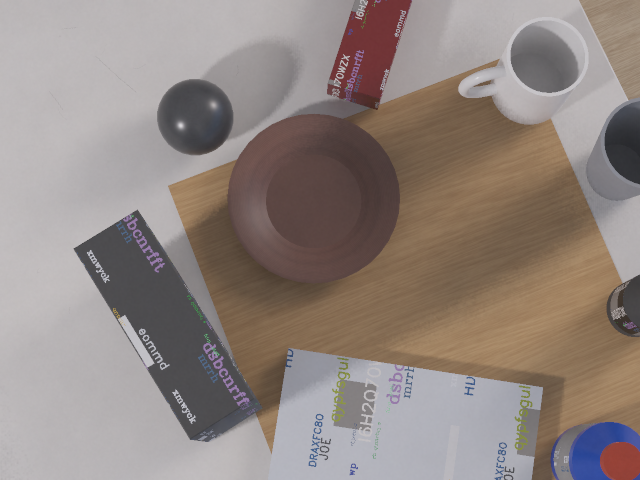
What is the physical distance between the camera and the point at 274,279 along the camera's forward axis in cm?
116.4

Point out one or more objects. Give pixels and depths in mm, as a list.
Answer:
- ball (195,117): 1119 mm
- box (167,328): 953 mm

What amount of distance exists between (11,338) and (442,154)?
1.355 feet

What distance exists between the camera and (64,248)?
3.825 ft

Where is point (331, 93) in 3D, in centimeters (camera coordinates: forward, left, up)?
(118.3, -1.0, 13.1)

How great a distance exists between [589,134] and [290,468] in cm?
39.9

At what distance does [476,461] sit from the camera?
44.34 inches

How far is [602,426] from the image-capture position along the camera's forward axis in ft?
3.45

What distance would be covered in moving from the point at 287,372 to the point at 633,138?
0.37 metres

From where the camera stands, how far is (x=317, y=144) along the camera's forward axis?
1175mm

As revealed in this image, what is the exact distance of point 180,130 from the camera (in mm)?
1124

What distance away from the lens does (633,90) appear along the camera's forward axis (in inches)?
83.94

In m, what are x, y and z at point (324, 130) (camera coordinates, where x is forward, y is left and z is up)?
(1.171, -0.004, 0.097)

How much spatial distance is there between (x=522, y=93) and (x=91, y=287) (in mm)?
408

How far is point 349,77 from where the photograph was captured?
1.16m
